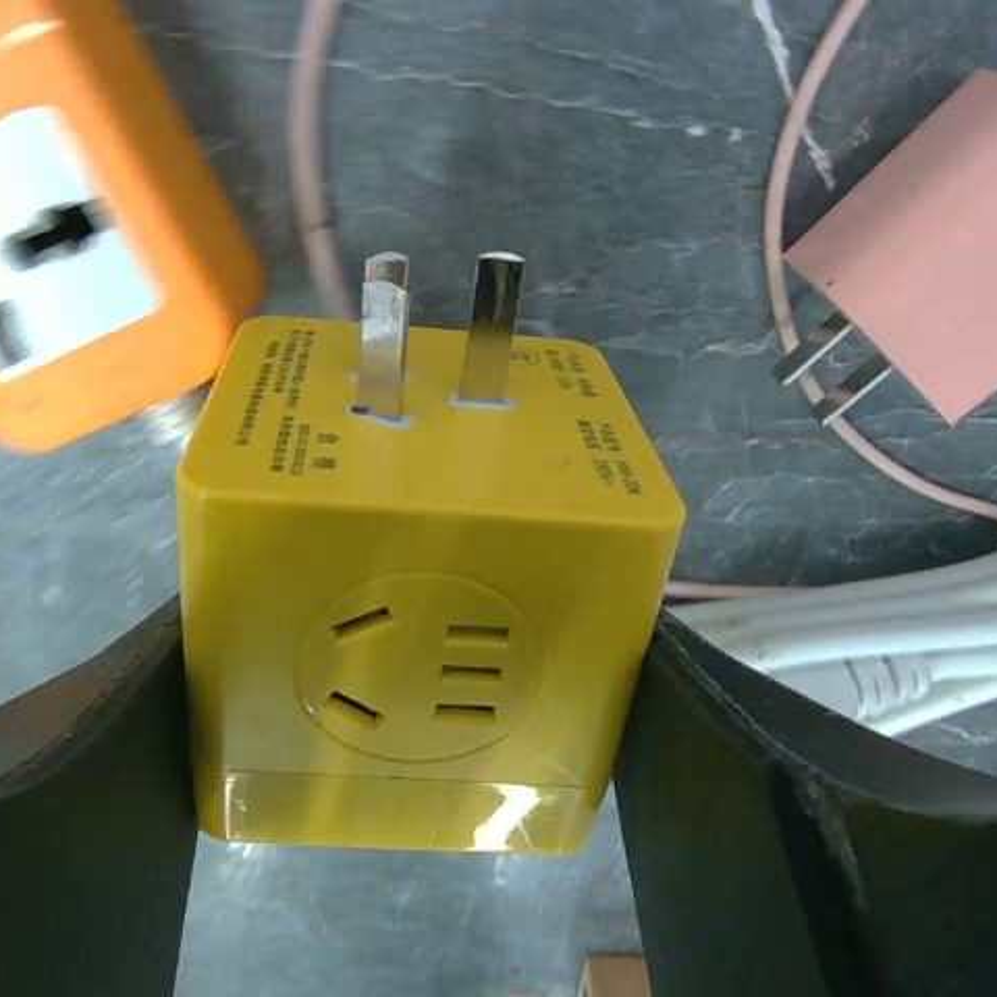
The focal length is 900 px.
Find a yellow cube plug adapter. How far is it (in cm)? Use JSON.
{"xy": [428, 605], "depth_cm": 10.7}
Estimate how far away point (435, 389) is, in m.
0.125
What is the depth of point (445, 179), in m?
0.164
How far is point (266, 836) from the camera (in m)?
0.125
